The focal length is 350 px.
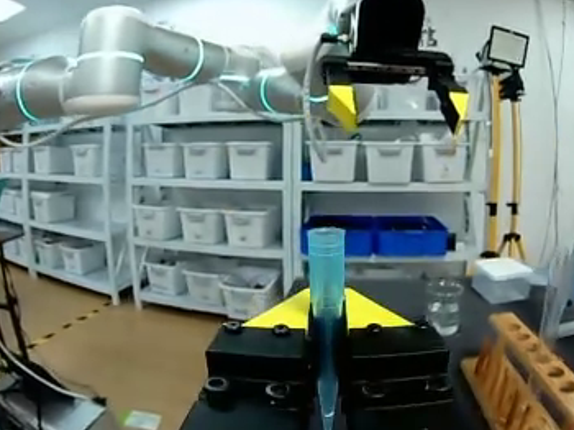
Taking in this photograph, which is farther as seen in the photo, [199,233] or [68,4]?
[68,4]

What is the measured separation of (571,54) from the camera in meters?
1.948

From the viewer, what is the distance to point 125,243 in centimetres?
261.3

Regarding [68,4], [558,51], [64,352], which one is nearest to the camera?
[64,352]

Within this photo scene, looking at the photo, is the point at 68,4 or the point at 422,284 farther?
the point at 68,4

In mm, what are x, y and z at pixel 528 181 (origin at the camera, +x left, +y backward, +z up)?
(-1835, -2170, 203)

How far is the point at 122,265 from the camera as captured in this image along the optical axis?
2.588m

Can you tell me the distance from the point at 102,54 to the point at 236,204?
7.146 ft

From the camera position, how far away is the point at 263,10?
246.5 cm

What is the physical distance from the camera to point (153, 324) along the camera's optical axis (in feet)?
7.073

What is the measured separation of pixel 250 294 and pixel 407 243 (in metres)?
0.948

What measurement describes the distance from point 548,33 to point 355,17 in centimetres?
295.5

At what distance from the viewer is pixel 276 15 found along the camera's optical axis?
244.8 centimetres

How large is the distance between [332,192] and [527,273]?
196.1 cm

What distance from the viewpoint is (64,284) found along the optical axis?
2.653m

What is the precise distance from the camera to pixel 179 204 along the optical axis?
2738 mm

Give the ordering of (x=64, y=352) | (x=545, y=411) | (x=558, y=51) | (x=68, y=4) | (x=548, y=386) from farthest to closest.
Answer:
1. (x=68, y=4)
2. (x=558, y=51)
3. (x=64, y=352)
4. (x=545, y=411)
5. (x=548, y=386)

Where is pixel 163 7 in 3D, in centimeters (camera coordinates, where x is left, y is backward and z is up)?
(121.8, -264.9, 185.3)

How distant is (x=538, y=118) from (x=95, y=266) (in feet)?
12.788

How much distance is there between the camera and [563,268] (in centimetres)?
25.2

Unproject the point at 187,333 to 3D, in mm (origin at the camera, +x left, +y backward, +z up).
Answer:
(641, -2064, -767)

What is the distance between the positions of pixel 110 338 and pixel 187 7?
106.26 inches

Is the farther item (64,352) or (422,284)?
(64,352)
